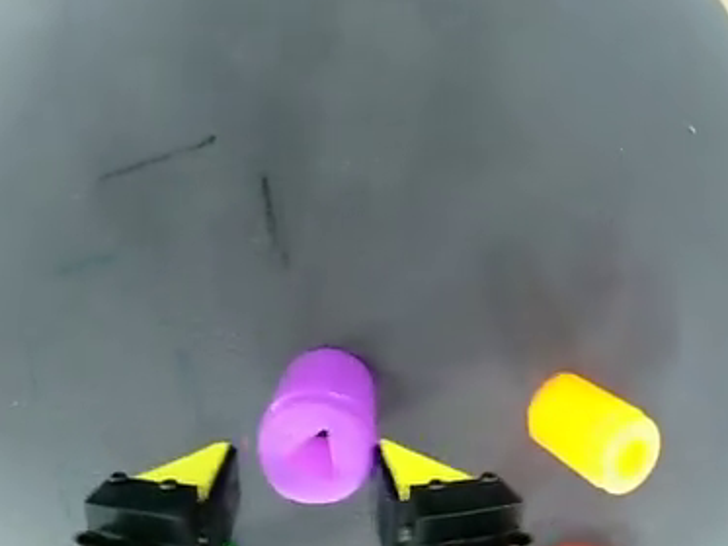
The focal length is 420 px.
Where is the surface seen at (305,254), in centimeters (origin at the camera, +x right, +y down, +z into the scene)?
(-2.1, -0.7, 14.7)

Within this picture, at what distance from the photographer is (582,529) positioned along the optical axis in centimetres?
15.0

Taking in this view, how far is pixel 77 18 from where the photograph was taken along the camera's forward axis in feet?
0.47

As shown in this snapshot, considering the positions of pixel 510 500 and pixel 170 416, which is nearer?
pixel 510 500

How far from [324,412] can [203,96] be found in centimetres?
12.8

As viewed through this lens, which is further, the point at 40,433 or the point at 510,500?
the point at 40,433

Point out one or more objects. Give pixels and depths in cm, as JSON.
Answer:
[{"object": "purple cylinder", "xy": [317, 422], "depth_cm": 9.9}]

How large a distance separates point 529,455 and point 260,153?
0.16m

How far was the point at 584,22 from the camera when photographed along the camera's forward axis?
147 millimetres

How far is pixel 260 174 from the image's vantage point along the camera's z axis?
14.6 centimetres

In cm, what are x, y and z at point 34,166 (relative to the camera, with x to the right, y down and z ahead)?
(-15.2, -5.4, 14.4)

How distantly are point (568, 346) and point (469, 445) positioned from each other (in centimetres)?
5.6

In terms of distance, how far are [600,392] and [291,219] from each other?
12.8cm

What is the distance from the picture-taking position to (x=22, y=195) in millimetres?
144

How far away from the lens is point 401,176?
0.483 feet

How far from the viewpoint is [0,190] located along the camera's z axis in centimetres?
14.3

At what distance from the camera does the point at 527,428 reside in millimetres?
149

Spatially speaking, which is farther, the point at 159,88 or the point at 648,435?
the point at 159,88
